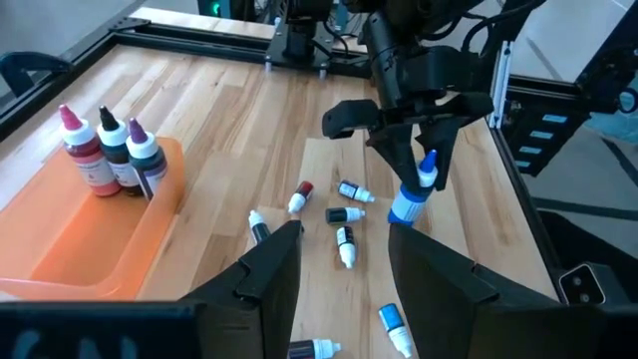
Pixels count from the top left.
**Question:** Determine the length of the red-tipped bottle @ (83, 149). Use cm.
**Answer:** 11.2 cm

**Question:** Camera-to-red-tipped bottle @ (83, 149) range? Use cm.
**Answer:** 33.4 cm

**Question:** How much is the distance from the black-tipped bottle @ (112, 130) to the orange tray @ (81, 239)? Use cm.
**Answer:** 12.8 cm

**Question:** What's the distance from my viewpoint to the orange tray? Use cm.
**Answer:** 35.2 cm

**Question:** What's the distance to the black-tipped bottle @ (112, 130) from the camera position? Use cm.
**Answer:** 33.3 cm

